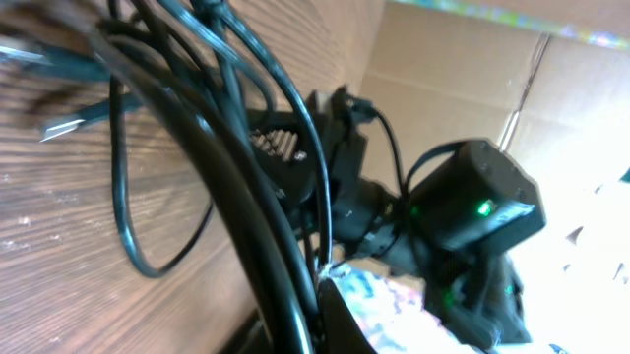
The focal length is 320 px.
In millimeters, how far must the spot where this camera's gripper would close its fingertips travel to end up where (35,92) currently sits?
133

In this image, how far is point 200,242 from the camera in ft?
0.976

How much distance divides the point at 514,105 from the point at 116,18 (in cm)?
98.0

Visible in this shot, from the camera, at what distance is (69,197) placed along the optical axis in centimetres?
15.4

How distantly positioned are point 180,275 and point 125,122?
0.161 meters

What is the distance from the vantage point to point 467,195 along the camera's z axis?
0.207 meters

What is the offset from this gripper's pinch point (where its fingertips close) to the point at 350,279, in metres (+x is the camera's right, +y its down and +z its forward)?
(0.120, 0.315, 0.993)

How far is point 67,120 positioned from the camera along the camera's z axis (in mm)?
141

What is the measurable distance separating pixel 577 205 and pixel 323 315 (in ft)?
3.575

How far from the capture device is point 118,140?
0.168 metres

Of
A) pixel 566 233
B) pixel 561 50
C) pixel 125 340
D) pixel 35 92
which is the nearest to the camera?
pixel 35 92

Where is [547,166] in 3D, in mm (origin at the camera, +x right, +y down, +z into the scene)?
(645, -30, 882)

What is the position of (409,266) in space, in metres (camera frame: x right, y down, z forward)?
(0.073, 0.071, 0.252)

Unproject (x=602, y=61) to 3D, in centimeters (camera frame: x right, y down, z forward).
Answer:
(73.0, -29.6, 80.6)

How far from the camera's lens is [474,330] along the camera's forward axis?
23.8 centimetres

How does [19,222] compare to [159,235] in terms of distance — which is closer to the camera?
[19,222]

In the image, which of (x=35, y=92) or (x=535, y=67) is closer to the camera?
(x=35, y=92)

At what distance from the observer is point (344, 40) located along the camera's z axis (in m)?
0.574

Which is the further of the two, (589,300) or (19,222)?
(589,300)

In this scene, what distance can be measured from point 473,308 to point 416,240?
6.4cm

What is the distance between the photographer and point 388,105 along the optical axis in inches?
37.88

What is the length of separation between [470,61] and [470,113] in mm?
144

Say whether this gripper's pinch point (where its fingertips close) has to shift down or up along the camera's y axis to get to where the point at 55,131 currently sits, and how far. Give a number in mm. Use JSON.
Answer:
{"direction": "up", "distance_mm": 54}

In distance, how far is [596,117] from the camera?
831 millimetres

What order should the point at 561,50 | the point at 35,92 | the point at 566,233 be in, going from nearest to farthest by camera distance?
the point at 35,92
the point at 561,50
the point at 566,233

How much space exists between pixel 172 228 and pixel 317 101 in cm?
15.5

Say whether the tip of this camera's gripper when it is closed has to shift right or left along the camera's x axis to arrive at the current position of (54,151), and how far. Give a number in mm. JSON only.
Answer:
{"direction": "left", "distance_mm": 115}
